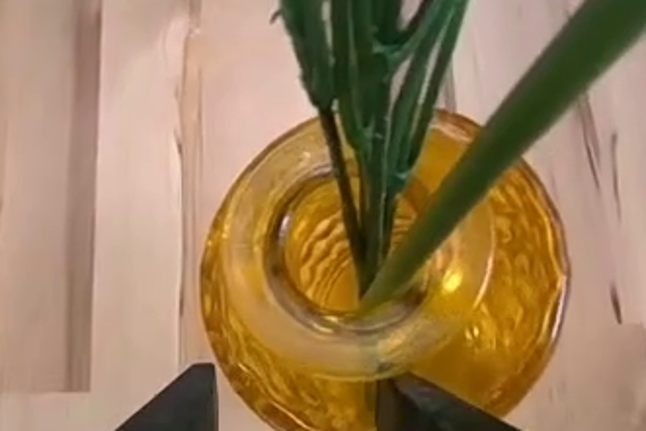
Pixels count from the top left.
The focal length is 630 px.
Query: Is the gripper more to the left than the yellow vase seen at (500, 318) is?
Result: Yes.
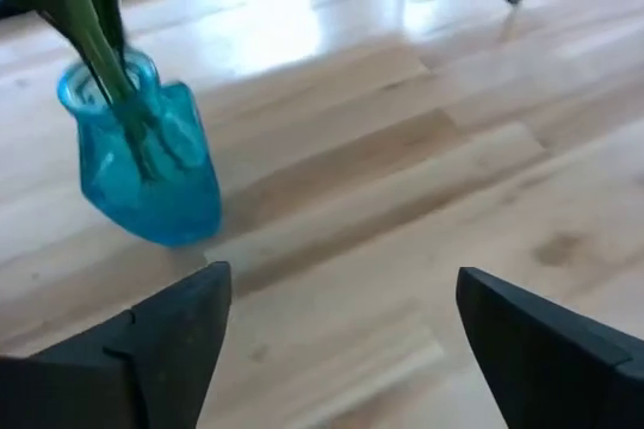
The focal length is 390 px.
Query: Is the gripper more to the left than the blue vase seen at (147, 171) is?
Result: No.
